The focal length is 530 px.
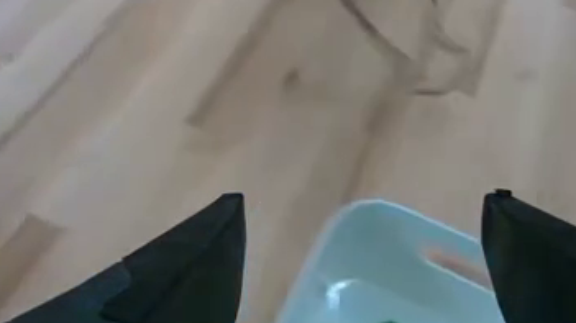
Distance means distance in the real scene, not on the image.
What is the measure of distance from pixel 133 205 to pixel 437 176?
0.624ft

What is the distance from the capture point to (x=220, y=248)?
8.9 centimetres

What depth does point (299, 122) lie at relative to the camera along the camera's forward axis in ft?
1.18

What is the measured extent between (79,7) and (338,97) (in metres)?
0.21

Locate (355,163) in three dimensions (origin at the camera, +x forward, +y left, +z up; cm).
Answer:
(34.6, -4.4, -0.1)

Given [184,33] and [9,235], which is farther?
[184,33]

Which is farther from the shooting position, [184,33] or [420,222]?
[184,33]

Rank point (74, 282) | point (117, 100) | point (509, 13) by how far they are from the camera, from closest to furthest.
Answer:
1. point (74, 282)
2. point (117, 100)
3. point (509, 13)

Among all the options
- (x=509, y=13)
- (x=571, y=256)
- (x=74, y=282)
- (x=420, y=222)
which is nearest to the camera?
(x=571, y=256)

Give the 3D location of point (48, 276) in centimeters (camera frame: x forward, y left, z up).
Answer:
(29.9, 12.9, -6.2)

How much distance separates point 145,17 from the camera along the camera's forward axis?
1.320ft

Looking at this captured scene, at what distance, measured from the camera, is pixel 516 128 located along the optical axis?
0.37 m

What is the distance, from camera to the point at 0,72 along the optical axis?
368 millimetres

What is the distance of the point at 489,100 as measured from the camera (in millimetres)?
378

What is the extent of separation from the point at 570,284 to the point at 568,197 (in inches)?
11.90

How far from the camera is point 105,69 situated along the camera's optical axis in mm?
375

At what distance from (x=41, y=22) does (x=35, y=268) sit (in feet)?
0.63

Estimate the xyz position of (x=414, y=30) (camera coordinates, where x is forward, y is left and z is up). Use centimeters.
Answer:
(41.1, -10.0, 10.4)

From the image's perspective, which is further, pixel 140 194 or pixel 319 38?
pixel 319 38

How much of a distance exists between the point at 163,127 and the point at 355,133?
5.00 inches

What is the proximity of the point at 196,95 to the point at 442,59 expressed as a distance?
186mm

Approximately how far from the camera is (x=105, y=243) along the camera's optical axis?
31.0 centimetres

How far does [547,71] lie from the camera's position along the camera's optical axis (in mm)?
396
